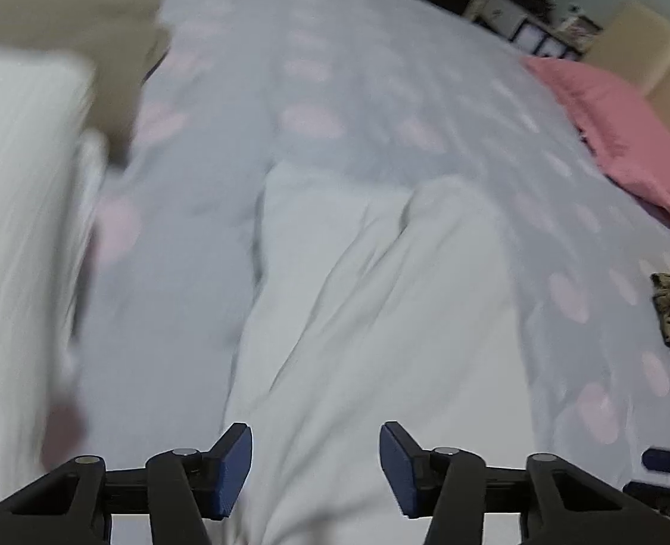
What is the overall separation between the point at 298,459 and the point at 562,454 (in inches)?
9.94

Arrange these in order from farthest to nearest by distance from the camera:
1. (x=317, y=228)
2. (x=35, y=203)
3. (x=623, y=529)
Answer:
1. (x=317, y=228)
2. (x=35, y=203)
3. (x=623, y=529)

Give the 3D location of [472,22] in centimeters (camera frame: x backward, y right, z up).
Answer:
(-197.9, 71.0, 132.1)

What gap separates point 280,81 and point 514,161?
1.271ft

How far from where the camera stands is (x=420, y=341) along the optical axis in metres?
0.33

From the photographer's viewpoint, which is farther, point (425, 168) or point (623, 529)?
point (425, 168)

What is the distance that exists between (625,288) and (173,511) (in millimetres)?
690

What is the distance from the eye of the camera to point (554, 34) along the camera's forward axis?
1.58 metres

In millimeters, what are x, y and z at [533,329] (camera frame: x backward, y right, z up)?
(-416, 201, -53)

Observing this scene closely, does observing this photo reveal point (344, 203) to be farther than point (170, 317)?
Yes

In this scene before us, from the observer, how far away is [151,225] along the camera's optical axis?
0.32 meters

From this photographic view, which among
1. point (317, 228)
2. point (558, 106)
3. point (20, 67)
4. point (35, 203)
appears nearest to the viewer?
point (35, 203)

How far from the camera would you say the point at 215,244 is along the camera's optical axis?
1.074ft

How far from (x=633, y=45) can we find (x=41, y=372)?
1.96 m

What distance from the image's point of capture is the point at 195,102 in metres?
0.44

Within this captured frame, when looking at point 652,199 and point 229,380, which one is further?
point 652,199

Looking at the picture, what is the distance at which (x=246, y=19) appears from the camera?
66.6cm

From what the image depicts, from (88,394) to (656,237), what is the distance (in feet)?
3.46

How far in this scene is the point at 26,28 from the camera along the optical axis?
31.6 centimetres

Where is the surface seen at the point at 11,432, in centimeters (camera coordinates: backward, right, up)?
(-10.7, -10.3, -4.7)

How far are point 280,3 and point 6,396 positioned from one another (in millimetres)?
887

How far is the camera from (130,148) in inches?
14.17

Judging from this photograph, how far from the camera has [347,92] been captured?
58.8 centimetres
